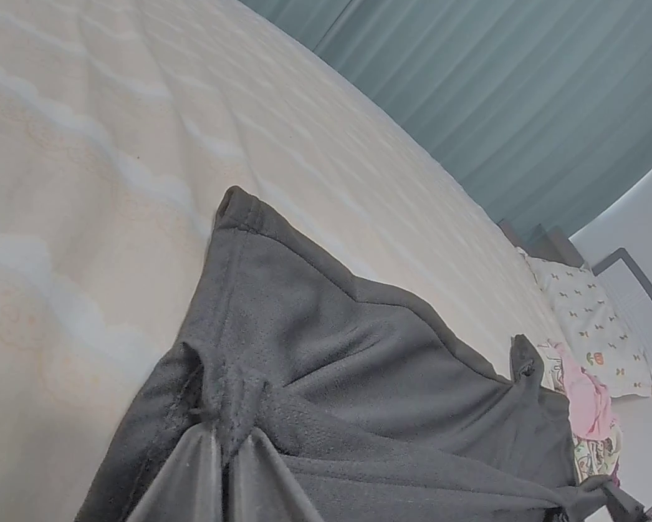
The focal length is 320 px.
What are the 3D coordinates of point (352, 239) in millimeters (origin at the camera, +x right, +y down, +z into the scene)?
(21, -16, 259)

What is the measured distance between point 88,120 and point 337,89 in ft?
2.320

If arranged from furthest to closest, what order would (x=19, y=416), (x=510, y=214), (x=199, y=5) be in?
(x=510, y=214) > (x=199, y=5) > (x=19, y=416)

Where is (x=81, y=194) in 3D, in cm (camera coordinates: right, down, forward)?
(-9.9, -2.9, 10.6)

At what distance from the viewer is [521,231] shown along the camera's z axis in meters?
1.805

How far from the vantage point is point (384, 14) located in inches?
47.24

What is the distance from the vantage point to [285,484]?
62mm

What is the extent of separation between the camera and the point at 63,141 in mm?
112

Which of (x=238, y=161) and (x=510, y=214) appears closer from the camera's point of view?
(x=238, y=161)

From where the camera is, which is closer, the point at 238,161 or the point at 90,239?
the point at 90,239

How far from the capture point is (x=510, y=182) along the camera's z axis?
1.619 m

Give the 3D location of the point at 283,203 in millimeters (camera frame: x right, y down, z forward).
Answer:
(-27, -39, 216)

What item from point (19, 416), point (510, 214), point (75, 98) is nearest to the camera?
point (19, 416)

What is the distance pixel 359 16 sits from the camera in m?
1.208

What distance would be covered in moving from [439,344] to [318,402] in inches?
5.28

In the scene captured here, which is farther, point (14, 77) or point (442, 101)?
point (442, 101)

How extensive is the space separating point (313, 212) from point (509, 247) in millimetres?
1237

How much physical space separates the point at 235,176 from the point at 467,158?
1.623m

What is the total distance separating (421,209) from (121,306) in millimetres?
462

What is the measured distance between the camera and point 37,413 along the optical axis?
59 mm

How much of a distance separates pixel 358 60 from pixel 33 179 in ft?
4.950

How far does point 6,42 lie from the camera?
0.118 meters

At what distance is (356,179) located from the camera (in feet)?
1.176
